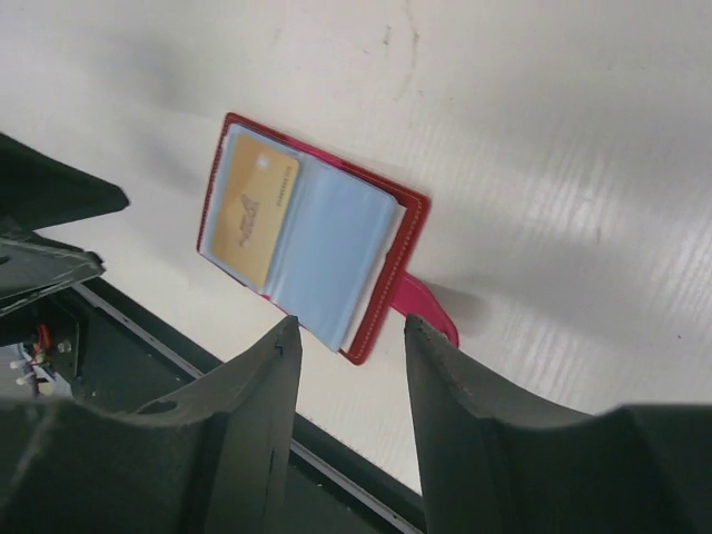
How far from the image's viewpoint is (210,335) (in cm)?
32.9

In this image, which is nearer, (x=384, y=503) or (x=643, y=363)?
(x=643, y=363)

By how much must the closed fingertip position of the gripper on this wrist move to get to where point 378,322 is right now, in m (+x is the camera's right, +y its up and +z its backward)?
(0.013, -0.010, -0.091)

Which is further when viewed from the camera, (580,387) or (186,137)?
(186,137)

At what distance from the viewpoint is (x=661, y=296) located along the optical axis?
17.3cm

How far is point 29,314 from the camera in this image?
44.6 centimetres

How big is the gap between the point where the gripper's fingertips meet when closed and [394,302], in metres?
0.087

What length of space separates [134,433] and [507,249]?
0.188 meters

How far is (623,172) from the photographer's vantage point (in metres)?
0.175

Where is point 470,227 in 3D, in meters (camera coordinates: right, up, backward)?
(0.055, 0.022, -0.211)

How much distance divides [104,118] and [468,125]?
31.8cm

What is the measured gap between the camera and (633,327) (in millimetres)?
180

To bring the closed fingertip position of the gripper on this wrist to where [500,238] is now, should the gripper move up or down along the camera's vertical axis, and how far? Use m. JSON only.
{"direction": "up", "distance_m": 0.034}

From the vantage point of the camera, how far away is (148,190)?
0.346 metres

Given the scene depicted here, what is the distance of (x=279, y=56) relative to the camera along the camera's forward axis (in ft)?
0.851

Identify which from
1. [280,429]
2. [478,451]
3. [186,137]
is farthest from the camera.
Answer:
[186,137]

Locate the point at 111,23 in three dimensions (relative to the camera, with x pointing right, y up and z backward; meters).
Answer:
(-0.196, 0.199, -0.343)

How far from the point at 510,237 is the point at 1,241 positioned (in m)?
0.225

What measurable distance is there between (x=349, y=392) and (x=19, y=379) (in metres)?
0.475

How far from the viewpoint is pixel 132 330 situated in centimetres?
39.3

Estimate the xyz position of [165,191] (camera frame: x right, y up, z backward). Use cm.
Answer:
(-14.9, 6.2, -33.4)

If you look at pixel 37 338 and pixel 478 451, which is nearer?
pixel 478 451

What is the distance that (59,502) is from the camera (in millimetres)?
34

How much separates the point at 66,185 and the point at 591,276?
0.885ft

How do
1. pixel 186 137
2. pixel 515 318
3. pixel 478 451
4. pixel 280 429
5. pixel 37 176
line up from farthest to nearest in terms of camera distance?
pixel 186 137
pixel 37 176
pixel 515 318
pixel 280 429
pixel 478 451

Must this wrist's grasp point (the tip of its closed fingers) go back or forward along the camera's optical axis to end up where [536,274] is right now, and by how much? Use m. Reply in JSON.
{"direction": "forward", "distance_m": 0.048}

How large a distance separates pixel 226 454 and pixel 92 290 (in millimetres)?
428
